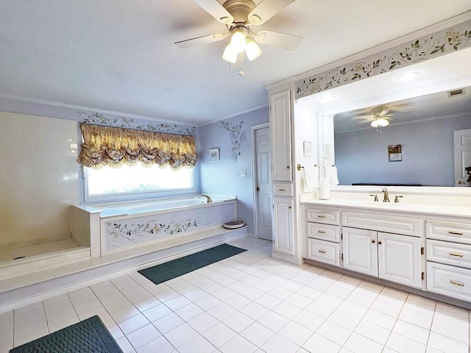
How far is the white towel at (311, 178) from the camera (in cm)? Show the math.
Edge pixels: (310, 165), (311, 191)
Physical span ≈ 33.5 cm
Span in pixels = √((311 − 310)² + (191 − 165)²) = 26 px
Focal length ≈ 230 px
Distance = focal length × physical span / span in pixels = 230 × 33.5 / 26 = 296.3 cm
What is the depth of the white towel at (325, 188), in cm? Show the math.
Edge pixels: (324, 177), (324, 200)
Physical span ≈ 29.6 cm
Span in pixels = 200 − 177 = 23 px
Distance = focal length × physical span / span in pixels = 230 × 29.6 / 23 = 296.0 cm
